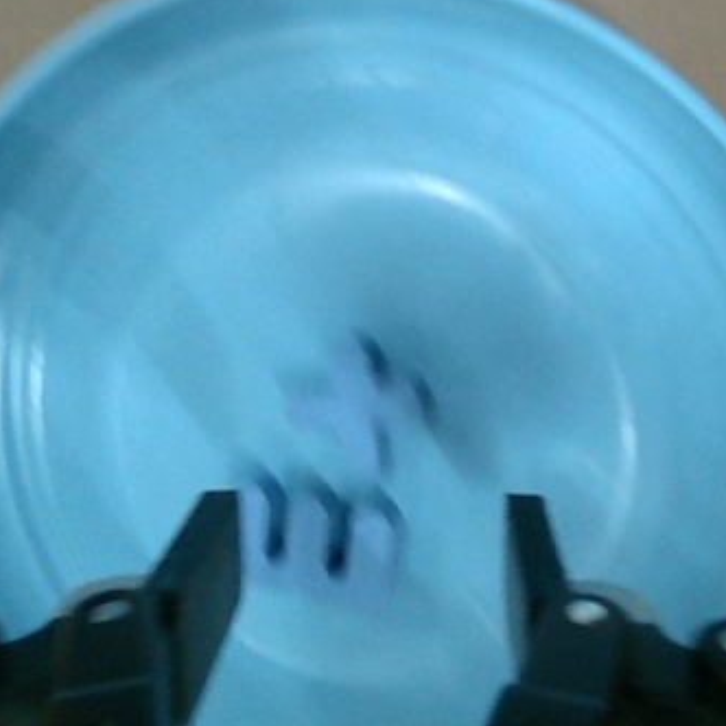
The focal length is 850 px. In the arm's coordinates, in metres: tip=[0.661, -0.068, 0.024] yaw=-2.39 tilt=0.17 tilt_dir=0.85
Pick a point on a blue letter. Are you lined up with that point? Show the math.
Blue letter: at (361, 431)
Spot straight below the gripper: (391, 522)
Gap right in the picture ≈ -0.006 m
Gap up in the picture ≈ 0.020 m
Picture right, in the arm's axes = (cos(yaw), sin(yaw)) = (cos(-2.39), sin(-2.39)) = (-0.731, -0.683)
Picture up, in the arm's axes = (-sin(yaw), cos(yaw)) = (0.683, -0.731)
Move = gap right × picture right + gap up × picture up = -0.006 × (-0.731, -0.683) + 0.020 × (0.683, -0.731) = (0.018, -0.011) m
Goal = tip + move = (0.661, -0.068) + (0.018, -0.011) = (0.679, -0.079) m
Distance to move = √(0.018² + (-0.011)²) = 0.021 m
Lined up (within 0.02 m)? 0.021 ≥ 0.02, so no
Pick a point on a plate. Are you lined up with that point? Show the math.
Plate: at (678, 217)
Spot straight below the gripper: (391, 522)
Gap right in the picture ≈ 0.059 m
Gap up in the picture ≈ 0.066 m
Picture right, in the arm's axes = (cos(yaw), sin(yaw)) = (cos(-2.39), sin(-2.39)) = (-0.731, -0.683)
Picture up, in the arm's axes = (-sin(yaw), cos(yaw)) = (0.683, -0.731)
Move = gap right × picture right + gap up × picture up = 0.059 × (-0.731, -0.683) + 0.066 × (0.683, -0.731) = (0.002, -0.089) m
Goal = tip + move = (0.661, -0.068) + (0.002, -0.089) = (0.663, -0.157) m
Distance to move = √(0.002² + (-0.089)²) = 0.089 m
Lined up (within 0.02 m)? 0.089 ≥ 0.02, so no
